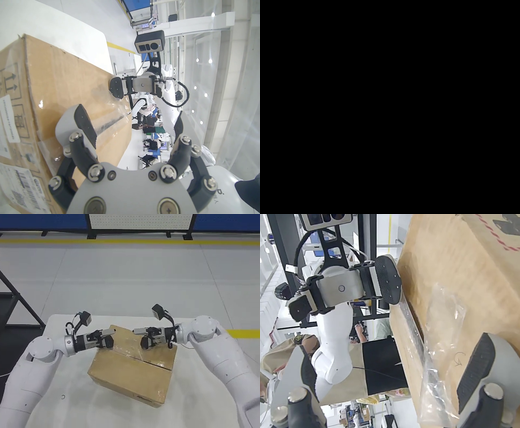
### How far does the box at [516, 300] lie from the point of view of this shot? Give it in centimeters.
9.4 cm

### How far does the spot at [334, 365] lie from the point of view of this shot? Give it in centimeters.
52.0 cm

### How far does the spot at [481, 247] lie from the point of view of this shot? Give it in centimeters.
11.1 cm

